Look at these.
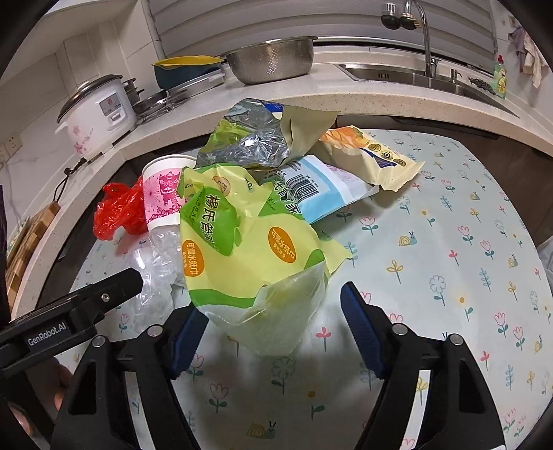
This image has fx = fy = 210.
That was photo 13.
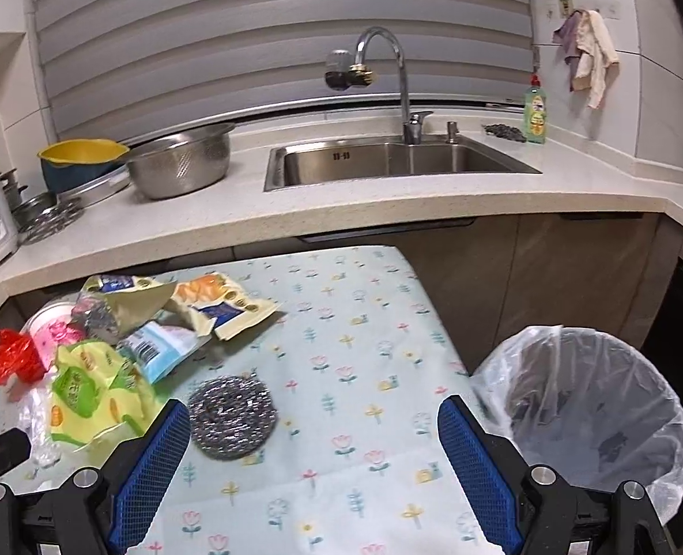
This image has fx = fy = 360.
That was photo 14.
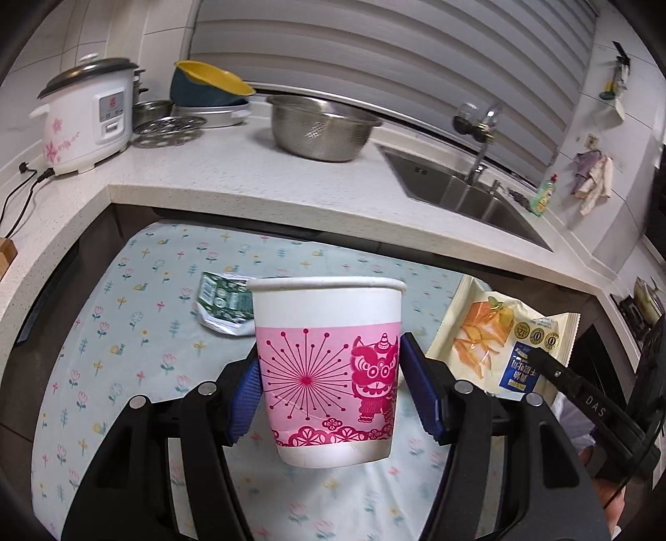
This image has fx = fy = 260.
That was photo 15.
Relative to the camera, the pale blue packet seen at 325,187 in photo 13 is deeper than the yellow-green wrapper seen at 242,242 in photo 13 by 3 centimetres.
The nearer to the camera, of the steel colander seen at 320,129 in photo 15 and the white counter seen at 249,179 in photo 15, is the white counter.
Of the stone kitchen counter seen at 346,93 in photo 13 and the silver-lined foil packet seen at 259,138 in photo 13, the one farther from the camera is the stone kitchen counter.
